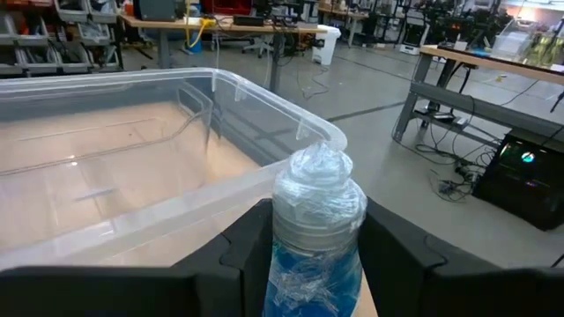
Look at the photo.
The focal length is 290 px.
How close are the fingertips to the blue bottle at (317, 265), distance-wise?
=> 0.9 in.
